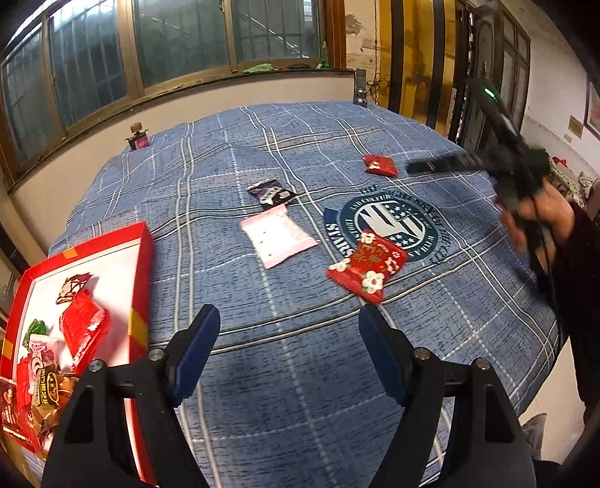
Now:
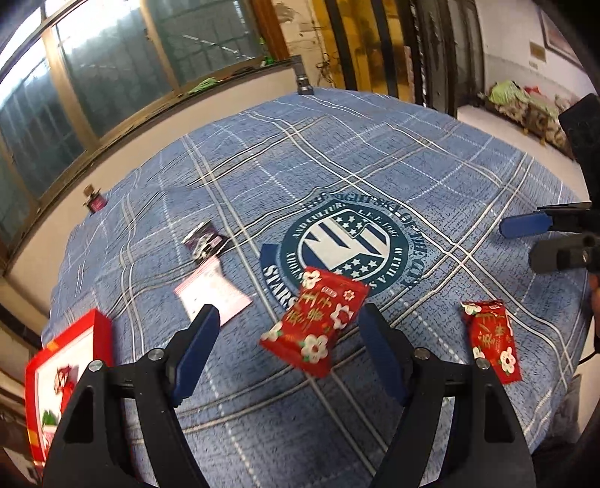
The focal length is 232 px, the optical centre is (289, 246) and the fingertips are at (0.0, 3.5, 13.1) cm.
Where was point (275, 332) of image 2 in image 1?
[343, 264]
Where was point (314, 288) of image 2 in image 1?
[372, 243]
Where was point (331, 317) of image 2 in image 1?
[385, 263]
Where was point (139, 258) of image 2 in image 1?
[198, 192]
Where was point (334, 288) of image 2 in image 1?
[386, 247]
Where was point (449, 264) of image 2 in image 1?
[464, 256]
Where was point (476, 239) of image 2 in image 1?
[484, 247]
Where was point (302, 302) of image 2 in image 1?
[364, 249]
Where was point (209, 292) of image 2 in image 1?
[280, 229]
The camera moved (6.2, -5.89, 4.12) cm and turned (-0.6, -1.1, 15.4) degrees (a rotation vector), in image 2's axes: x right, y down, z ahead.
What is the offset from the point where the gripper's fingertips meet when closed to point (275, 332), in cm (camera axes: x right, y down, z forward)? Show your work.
Match in image 1: (343, 264)
Lens distortion: small
Corrected for the turn = (343, 264) rotated by (0.6, 1.1, -15.4) degrees = (350, 246)
Shift in y = 246 - 332 = -86 px
Pixels from centre = 246 - 246 = 0 px
Depth = (focal length * move down - pixels from centre * move ahead) / shift = (232 * (-5.89) - 0 * 4.12) / (-86) = (-1366.48 - 0) / (-86) = -1366.48 / (-86) = 15.9 cm
Right of the camera ~ -1.0 cm
Down from the camera ~ 6.3 cm
From the fingertips = (right, down, depth) - fingertips = (-1.0, 6.3, 15.9) - (0.0, 3.5, 13.1) = (-1.0, 2.8, 2.8) cm
If I closed now, would that point be between the fingertips? no
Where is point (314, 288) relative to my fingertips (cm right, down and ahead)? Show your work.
Match in image 1: (372, 243)
Lens distortion: small
Corrected for the turn = (372, 243) rotated by (0.6, 1.1, -15.4) degrees = (373, 218)
Shift in y = 218 - 288 = -70 px
Pixels from centre = 218 - 246 = -28 px
Depth = (focal length * move down - pixels from centre * move ahead) / shift = (232 * (-5.89) - (-28) * 4.12) / (-70) = (-1366.48 - (-115.36)) / (-70) = -1251.12 / (-70) = 17.9 cm
Right of the camera ~ 2.0 cm
Down from the camera ~ 3.4 cm
From the fingertips = (right, down, depth) - fingertips = (2.0, 3.4, 17.9) - (0.0, 3.5, 13.1) = (2.0, -0.1, 4.8) cm
If I closed now, would that point be between the fingertips? no
